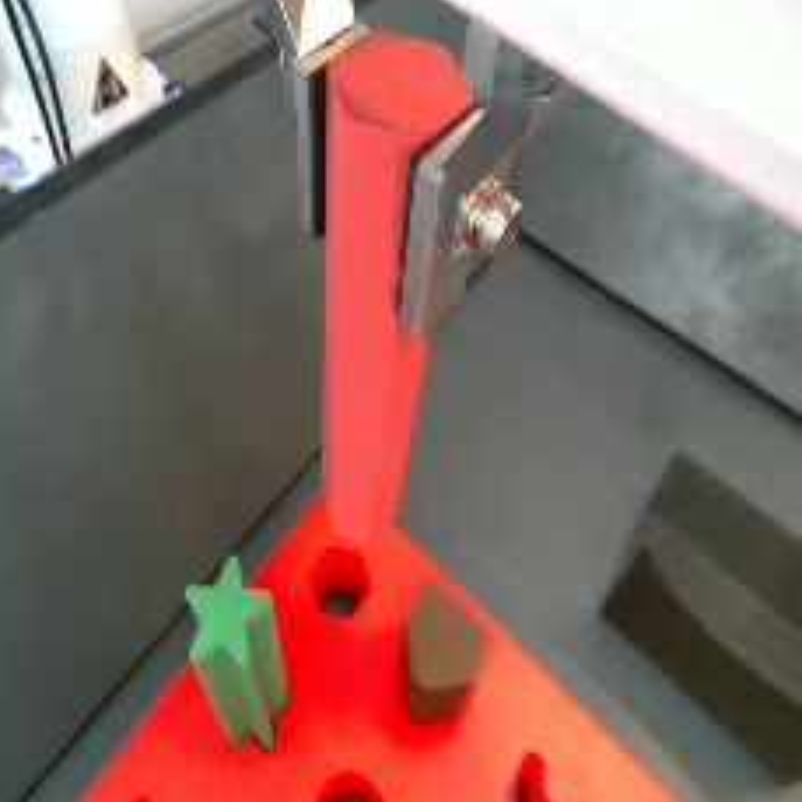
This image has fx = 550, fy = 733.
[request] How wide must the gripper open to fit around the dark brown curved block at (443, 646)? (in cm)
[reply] 3.9
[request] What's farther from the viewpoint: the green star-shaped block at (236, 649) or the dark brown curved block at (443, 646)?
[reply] dark brown curved block
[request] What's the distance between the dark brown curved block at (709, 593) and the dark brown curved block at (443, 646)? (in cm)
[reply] 23.2
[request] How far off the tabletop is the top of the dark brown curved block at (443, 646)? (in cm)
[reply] 10.0
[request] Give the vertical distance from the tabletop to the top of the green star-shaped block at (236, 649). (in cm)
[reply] 15.1
